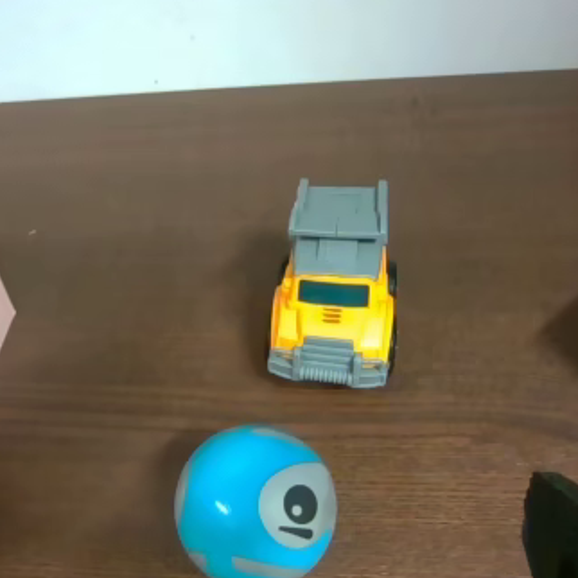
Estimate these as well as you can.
(1) Which direction and how far sideways to align the fingertips with the yellow toy truck at pixel (334,297), in meters?
Solution: Estimate: 0.06 metres to the right.
(2) Approach-axis distance from fingertips to the yellow toy truck at pixel (334,297), please. Give it in meters.
Solution: Roughly 0.18 metres ahead of the tips.
